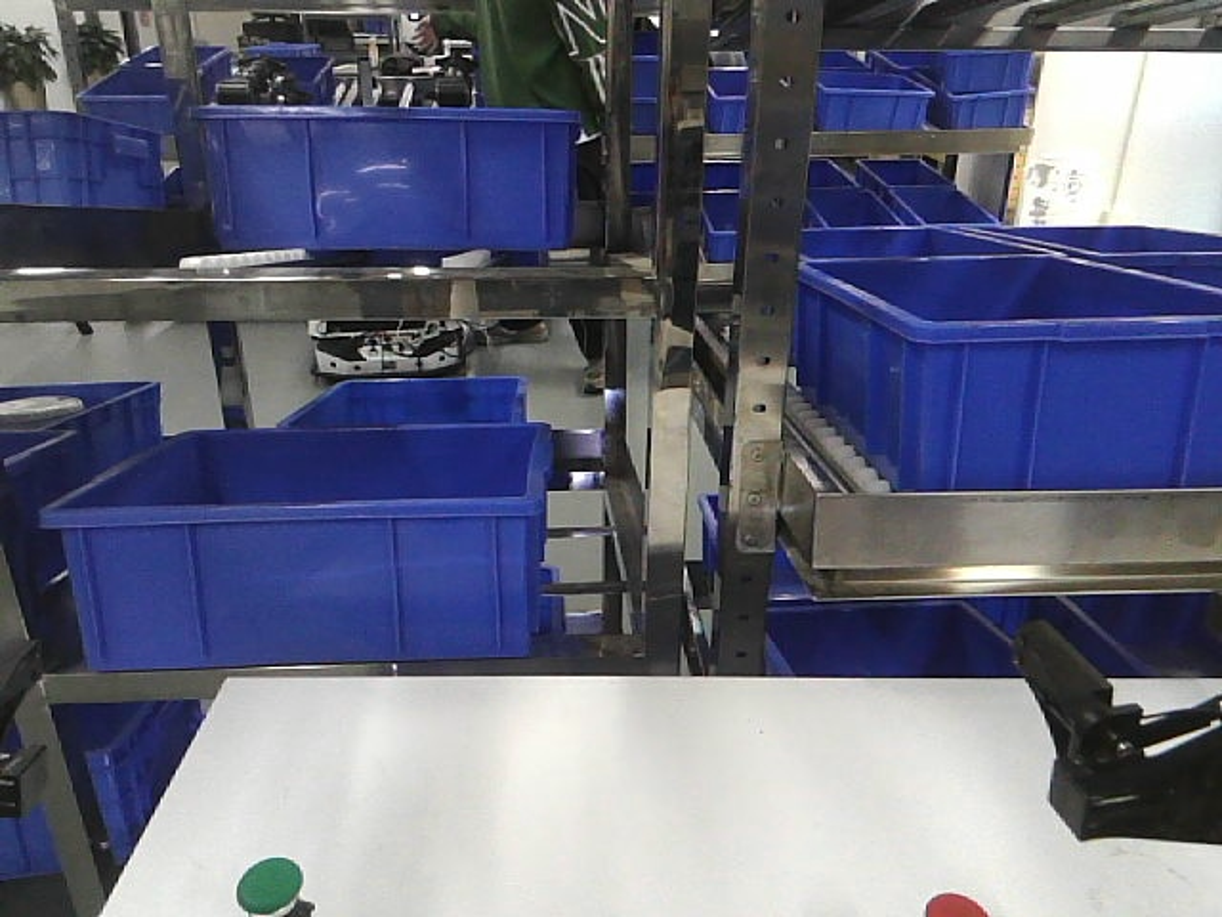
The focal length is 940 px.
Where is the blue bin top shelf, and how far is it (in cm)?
(279, 176), 119.3 cm
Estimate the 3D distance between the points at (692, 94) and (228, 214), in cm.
70.5
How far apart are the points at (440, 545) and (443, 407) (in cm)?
74.9
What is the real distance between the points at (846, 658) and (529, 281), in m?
0.897
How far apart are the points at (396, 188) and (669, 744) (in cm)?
77.4
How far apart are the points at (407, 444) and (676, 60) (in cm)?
64.8
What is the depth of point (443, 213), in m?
1.193
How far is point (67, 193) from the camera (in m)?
1.191
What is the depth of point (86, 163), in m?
1.217
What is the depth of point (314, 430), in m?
1.224
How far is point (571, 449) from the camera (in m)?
1.700
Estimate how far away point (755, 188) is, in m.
0.818
